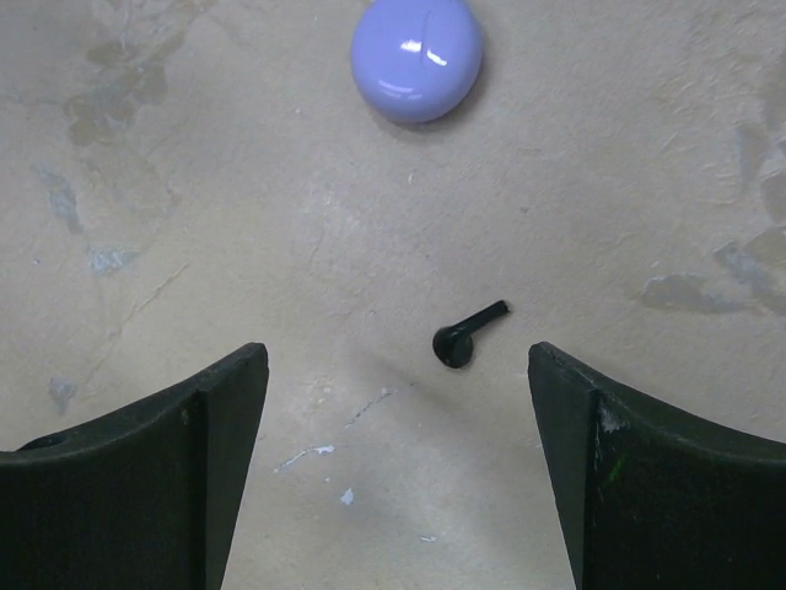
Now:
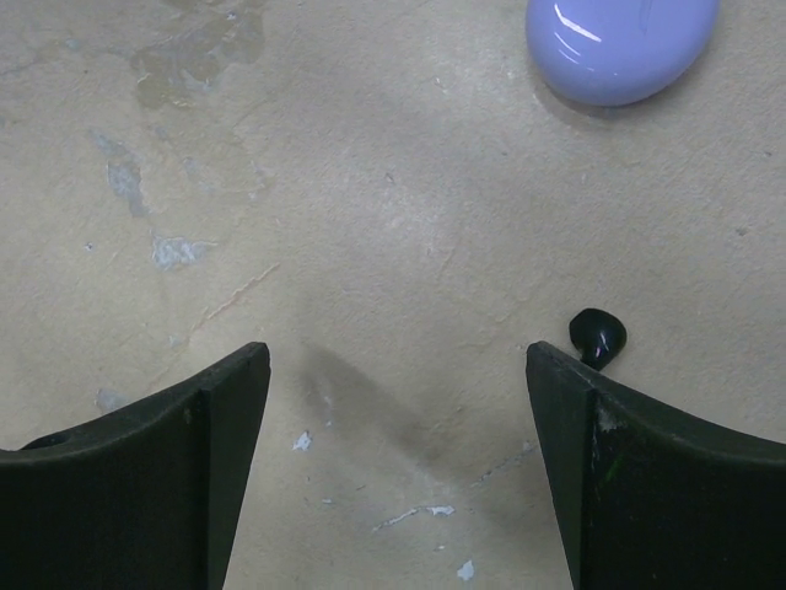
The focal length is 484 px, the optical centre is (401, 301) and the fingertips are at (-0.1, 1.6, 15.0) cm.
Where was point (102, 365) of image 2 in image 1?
[52, 358]
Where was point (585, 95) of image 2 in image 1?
[403, 114]
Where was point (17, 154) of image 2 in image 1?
out of view
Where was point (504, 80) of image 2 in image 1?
[347, 107]
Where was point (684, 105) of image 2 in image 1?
[476, 117]
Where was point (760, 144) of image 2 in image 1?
[531, 144]
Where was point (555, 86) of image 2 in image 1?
[380, 109]
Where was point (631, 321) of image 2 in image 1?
[452, 285]
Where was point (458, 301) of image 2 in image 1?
[325, 280]
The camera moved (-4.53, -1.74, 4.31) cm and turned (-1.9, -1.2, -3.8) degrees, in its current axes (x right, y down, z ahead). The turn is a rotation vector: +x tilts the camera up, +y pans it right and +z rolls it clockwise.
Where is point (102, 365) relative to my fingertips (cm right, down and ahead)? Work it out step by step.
In image 1: (52, 358)
Lens distortion: small
Corrected for the turn = (52, 358) rotated by (1.9, 1.2, 3.8) degrees = (66, 319)
Parallax in y = 319 − 365 = -46 px
Pixels from centre = 319 − 301 = 18 px
Depth = (focal length × move down − pixels from centre × move ahead) ÷ parallax = (484 × (-1.74) − 18 × 4.31) ÷ (-46) = (-842.16 − 77.58) ÷ (-46) = -919.74 ÷ (-46) = 20.0 cm
Right of the camera ≈ -12.5 cm
Down from the camera ≈ 2.7 cm
From the fingertips = (right, down, depth) − fingertips = (-12.5, 2.7, 20.0) − (-0.1, 1.6, 15.0) = (-12.4, 1.1, 5.0) cm
Between the fingers? no
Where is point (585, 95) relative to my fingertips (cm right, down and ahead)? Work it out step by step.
In image 1: (403, 114)
Lens distortion: small
Corrected for the turn = (403, 114) rotated by (1.9, 1.2, 3.8) degrees = (426, 96)
Parallax in x = 426 − 585 = -159 px
Pixels from centre = 426 − 401 = 25 px
Depth = (focal length × move right − pixels from centre × move ahead) ÷ parallax = (484 × (-4.53) − 25 × 4.31) ÷ (-159) = (-2192.52 − 107.75) ÷ (-159) = -2300.27 ÷ (-159) = 14.5 cm
Right of the camera = (x − centre x) × depth ÷ focal length = (585 − 401) × 14.5 ÷ 484 = 5.5 cm
Down from the camera = (y − centre y) × depth ÷ focal length = (95 − 301) × 14.5 ÷ 484 = -6.2 cm
From the fingertips = (right, down, depth) − fingertips = (5.5, -6.2, 14.5) − (-0.1, 1.6, 15.0) = (5.6, -7.8, -0.5) cm
Between the fingers? no
